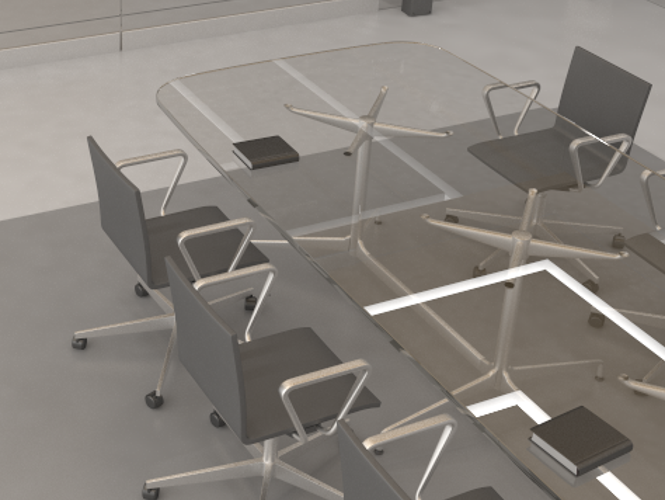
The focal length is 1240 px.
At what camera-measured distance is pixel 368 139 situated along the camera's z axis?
4.47 metres

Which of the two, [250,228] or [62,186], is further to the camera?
[62,186]

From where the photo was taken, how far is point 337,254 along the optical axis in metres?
3.78

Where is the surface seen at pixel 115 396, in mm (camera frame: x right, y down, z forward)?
(-741, 502, 4262)

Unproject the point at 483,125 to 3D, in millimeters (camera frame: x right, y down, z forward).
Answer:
(551, -458, 4636)

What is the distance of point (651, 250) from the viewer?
155 inches

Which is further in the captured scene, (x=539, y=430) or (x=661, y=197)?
(x=661, y=197)

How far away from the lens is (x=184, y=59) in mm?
6820

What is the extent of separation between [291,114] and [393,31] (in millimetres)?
2936

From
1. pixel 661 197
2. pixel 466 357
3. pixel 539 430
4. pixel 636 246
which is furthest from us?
pixel 661 197

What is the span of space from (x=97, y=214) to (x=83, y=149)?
0.63 m

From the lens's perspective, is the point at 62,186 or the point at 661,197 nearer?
the point at 661,197

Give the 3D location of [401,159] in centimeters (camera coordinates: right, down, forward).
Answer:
(24, -32, 436)

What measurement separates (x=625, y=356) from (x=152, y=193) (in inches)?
103

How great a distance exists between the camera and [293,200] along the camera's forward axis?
4050 mm

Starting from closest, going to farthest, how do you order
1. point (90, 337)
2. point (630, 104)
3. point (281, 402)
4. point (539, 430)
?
point (539, 430)
point (281, 402)
point (90, 337)
point (630, 104)

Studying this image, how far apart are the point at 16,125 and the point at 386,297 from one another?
3.01 metres

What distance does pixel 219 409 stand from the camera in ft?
11.6

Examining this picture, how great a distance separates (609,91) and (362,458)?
2.60m

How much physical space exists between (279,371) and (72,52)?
139 inches

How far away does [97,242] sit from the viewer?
510 cm

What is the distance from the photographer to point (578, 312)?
362 cm

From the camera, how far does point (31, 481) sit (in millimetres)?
3875
